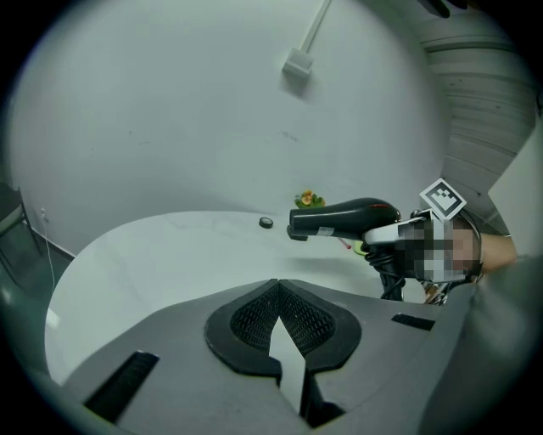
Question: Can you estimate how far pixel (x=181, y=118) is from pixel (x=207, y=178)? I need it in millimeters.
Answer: approx 222 millimeters

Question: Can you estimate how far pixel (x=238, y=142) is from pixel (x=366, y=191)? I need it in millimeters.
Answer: approx 660 millimeters

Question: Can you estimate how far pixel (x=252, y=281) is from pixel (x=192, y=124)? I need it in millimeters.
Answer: approx 482 millimeters

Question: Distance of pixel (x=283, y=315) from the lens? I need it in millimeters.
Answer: Approximately 94 millimeters.

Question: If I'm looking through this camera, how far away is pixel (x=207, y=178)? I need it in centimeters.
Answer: 40.6 centimeters.

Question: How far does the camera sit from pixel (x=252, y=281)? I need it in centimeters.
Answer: Approximately 23.6 centimeters.

